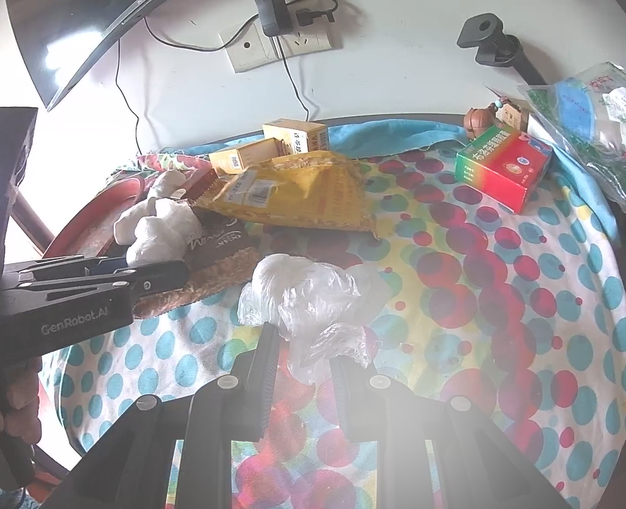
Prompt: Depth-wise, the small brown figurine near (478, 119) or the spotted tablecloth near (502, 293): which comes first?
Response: spotted tablecloth

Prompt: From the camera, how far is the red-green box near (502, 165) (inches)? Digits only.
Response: 7.1

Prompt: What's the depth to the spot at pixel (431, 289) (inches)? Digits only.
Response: 6.4

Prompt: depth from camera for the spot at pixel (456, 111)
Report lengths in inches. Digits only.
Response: 13.1

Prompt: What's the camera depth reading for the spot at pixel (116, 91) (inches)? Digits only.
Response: 16.4

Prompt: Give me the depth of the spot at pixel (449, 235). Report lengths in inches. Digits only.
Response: 7.3

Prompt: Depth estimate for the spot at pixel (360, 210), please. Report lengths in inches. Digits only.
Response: 7.9

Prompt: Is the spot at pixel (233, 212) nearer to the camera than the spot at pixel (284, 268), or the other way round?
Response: spot at pixel (284, 268)

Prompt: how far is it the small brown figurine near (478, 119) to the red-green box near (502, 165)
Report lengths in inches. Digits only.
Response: 3.7

